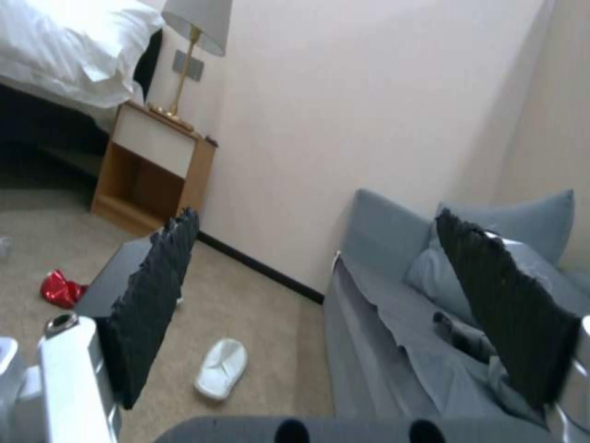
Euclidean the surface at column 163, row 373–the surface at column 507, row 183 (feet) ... 6.1
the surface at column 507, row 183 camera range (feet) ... 5.5
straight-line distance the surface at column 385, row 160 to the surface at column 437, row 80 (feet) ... 1.5
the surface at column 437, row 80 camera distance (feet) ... 5.7
